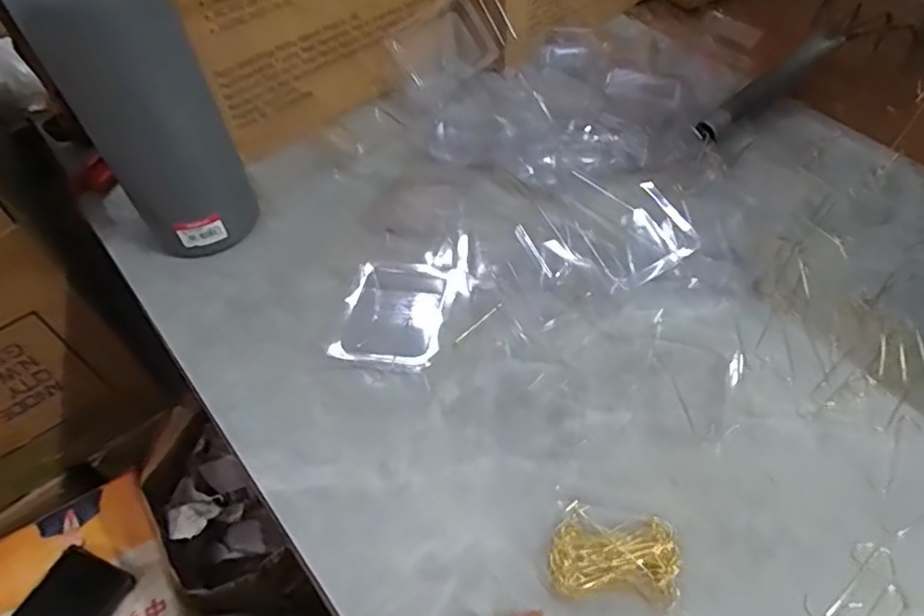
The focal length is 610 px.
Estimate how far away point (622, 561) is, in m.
0.34
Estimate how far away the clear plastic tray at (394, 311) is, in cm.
44.9
